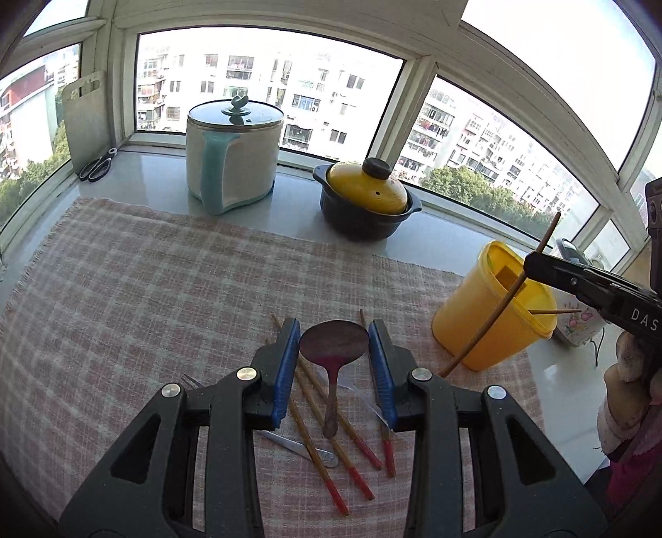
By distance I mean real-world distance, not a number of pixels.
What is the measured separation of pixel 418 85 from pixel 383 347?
1.615 feet

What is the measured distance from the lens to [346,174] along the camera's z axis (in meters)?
0.391

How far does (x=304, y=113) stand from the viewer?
1.578 ft

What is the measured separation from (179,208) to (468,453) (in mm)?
570

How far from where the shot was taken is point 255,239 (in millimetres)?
373

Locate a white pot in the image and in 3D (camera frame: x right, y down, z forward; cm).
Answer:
[234, 157], at (-13.7, -15.6, 31.8)

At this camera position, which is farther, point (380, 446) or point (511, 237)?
point (511, 237)

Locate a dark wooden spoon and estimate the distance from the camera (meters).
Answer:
(334, 344), 0.122 meters

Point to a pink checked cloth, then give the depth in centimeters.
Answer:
[144, 290], 26.3 centimeters

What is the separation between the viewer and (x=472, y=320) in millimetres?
278

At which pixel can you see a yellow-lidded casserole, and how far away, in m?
(366, 203), 0.375 m

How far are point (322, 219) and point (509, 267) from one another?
0.322 m

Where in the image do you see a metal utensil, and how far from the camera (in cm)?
[298, 447], 20.9 cm

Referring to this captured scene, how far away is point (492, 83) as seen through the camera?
0.326m

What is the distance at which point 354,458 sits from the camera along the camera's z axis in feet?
0.697

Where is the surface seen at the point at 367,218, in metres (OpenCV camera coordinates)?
(0.055, -0.076, 0.379)

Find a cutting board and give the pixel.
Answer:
(88,120)

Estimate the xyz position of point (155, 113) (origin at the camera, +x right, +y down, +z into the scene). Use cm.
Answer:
(-44.7, -39.0, 44.4)

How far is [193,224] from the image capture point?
35.6cm

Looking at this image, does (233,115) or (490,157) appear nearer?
(233,115)

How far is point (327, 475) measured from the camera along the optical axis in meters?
0.192

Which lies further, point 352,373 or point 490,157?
point 490,157

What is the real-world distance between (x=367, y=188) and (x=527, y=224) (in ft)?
2.171
